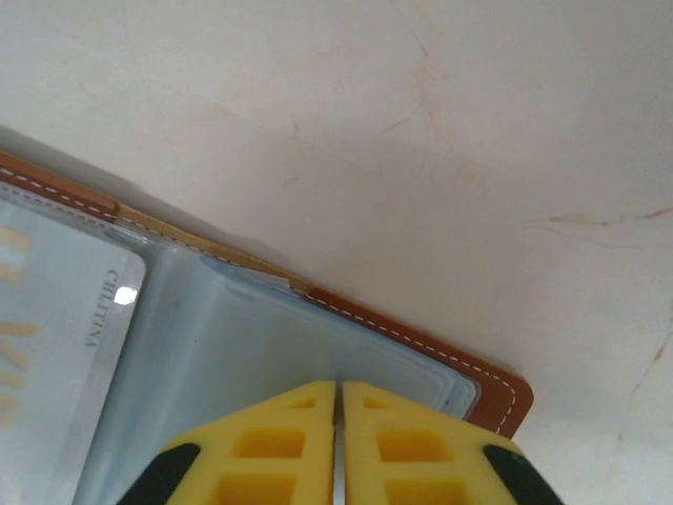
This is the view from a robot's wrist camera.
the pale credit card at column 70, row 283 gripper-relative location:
5.8 centimeters left, then 2.7 centimeters up, then 0.6 centimeters forward
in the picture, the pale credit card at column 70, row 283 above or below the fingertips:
above
